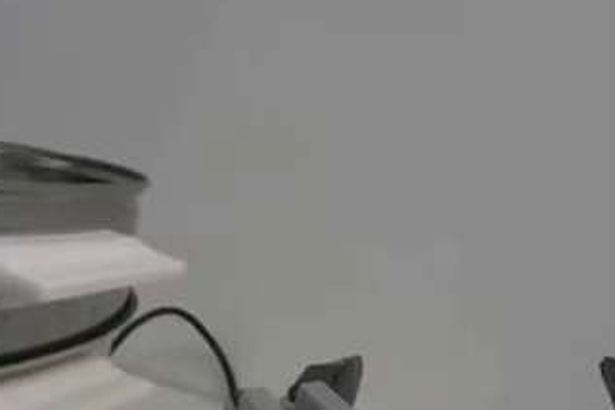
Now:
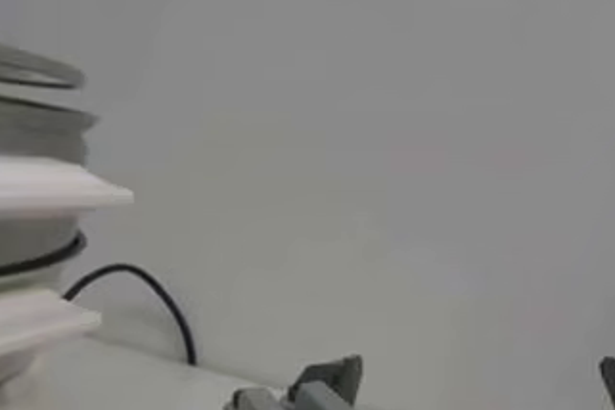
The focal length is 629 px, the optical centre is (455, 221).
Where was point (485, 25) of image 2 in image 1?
[524, 67]
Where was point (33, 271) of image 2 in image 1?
[90, 342]
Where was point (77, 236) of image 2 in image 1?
[129, 297]
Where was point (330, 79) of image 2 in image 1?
[369, 121]
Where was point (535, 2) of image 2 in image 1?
[575, 43]
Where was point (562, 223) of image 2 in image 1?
[604, 265]
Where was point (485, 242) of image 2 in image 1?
[526, 284]
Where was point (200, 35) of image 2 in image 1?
[241, 79]
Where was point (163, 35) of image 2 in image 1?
[205, 79]
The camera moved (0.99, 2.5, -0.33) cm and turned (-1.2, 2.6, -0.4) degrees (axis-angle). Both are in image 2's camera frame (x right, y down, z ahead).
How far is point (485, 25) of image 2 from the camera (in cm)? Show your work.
In image 1: (524, 67)
Lens distortion: small
Without the rotation = (524, 67) rotated by (1.2, -2.6, 0.4) degrees = (497, 54)
Disparity in y = 54 - 25 = 29 px
Pixels from centre = 54 - 221 = -167 px
Depth = (focal length × move down - pixels from centre × move ahead) / disparity = (629 × 2.5 - (-167) × (-0.33)) / 29 = (1572.5 - 55.11) / 29 = 1517.39 / 29 = 52.3 cm
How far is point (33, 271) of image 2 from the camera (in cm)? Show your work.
In image 1: (90, 342)
Lens distortion: small
Without the rotation = (90, 342) rotated by (1.2, -2.6, 0.4) degrees = (51, 329)
Disparity in y = 329 - 271 = 58 px
Pixels from centre = 329 - 221 = 108 px
Depth = (focal length × move down - pixels from centre × move ahead) / disparity = (629 × 2.5 - 108 × (-0.33)) / 58 = (1572.5 - (-35.64)) / 58 = 1608.14 / 58 = 27.7 cm
